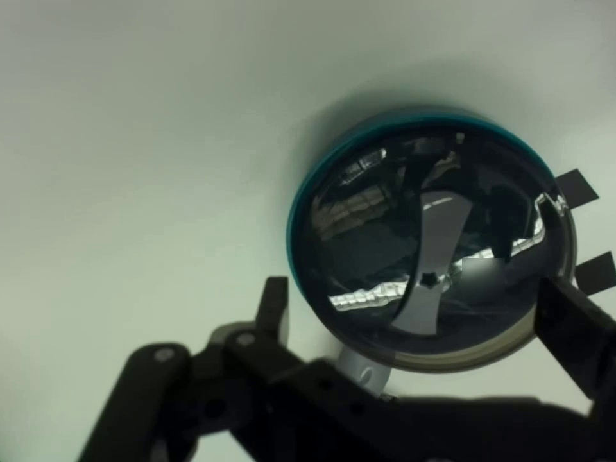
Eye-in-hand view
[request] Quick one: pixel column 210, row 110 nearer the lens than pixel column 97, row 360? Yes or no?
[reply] Yes.
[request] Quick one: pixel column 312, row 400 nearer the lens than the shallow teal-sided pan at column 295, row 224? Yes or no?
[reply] Yes.
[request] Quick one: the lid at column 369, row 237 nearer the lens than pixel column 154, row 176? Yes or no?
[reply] Yes.
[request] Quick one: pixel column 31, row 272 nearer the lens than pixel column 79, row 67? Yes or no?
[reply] No.
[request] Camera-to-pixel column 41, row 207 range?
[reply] 231 mm.
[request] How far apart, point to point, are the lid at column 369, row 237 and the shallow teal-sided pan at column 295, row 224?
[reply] 30 mm.
